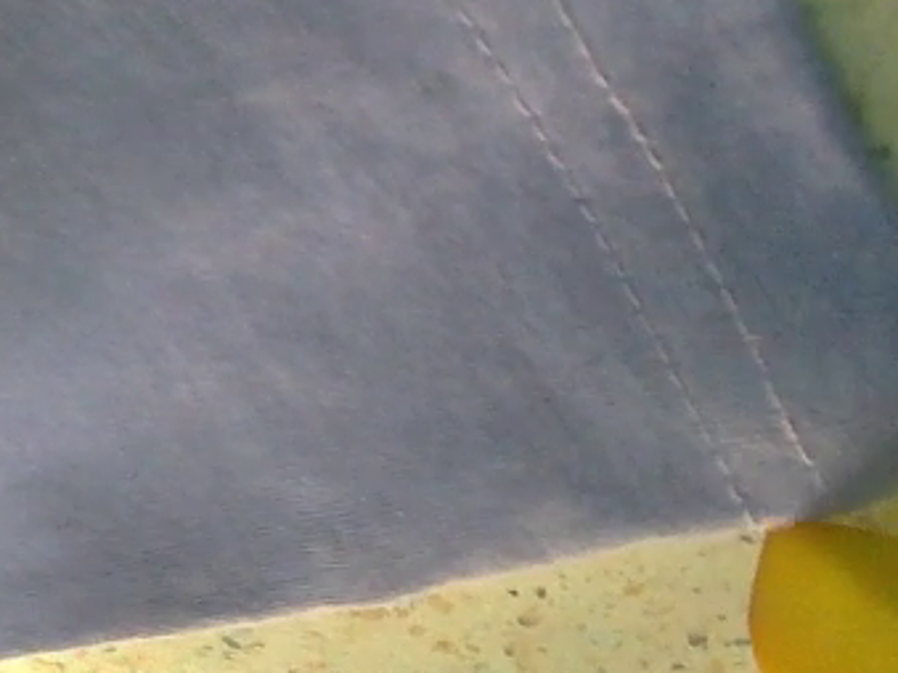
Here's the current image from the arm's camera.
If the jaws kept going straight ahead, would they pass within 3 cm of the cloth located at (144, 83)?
No
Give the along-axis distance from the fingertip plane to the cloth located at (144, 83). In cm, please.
About 2.0 cm
